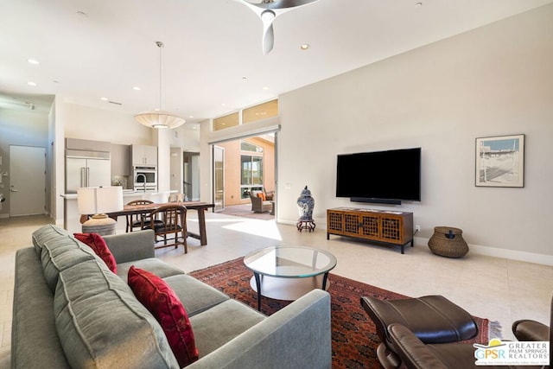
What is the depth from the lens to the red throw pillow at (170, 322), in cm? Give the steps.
Opposite edges: (132, 265), (193, 362)
True size across the line of sight ≈ 41.6 cm
Size in pixels = sqrt((193 - 132)^2 + (362 - 265)^2) = 115 px
Focal length ≈ 250 px
Distance = focal length * true size / size in pixels = 250 * 41.6 / 115 = 90.4 cm
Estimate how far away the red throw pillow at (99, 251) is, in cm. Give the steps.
Opposite edges: (74, 233), (116, 272)
True size across the line of sight ≈ 40.2 cm
Size in pixels = sqrt((116 - 74)^2 + (272 - 233)^2) = 57 px
Distance = focal length * true size / size in pixels = 250 * 40.2 / 57 = 176.3 cm
